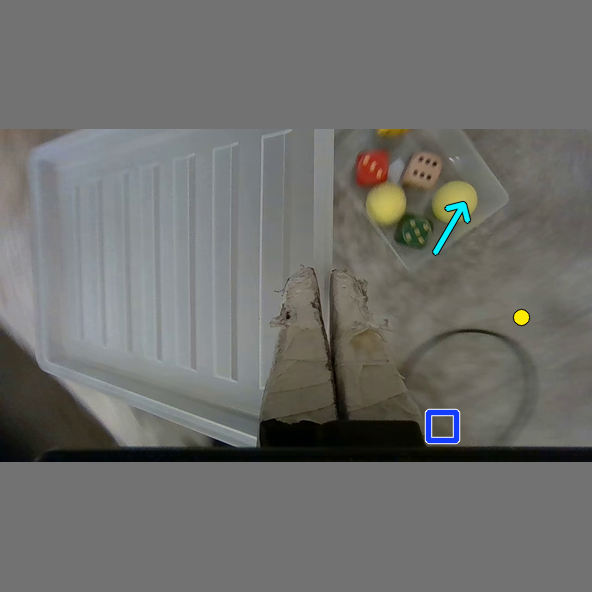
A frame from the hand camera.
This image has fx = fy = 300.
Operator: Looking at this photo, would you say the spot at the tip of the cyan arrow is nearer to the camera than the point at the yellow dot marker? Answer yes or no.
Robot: yes
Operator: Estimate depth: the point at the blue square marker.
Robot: 612 mm
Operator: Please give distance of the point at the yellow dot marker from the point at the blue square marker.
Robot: 263 mm
